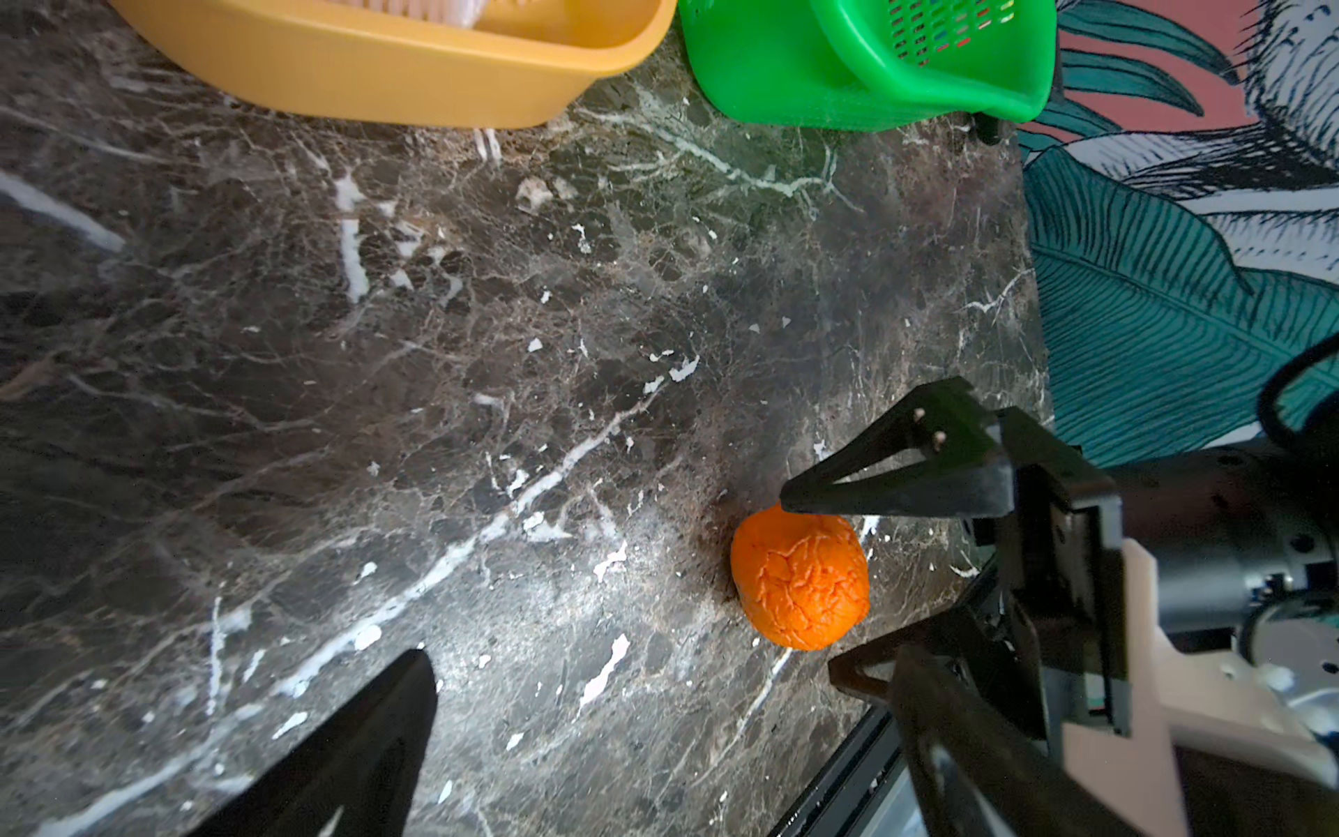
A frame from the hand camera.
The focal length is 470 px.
the netted orange width, estimated	5.3 centimeters
nearer of the green basket and the yellow tub	The yellow tub
depth to the netted orange	18.9 centimeters
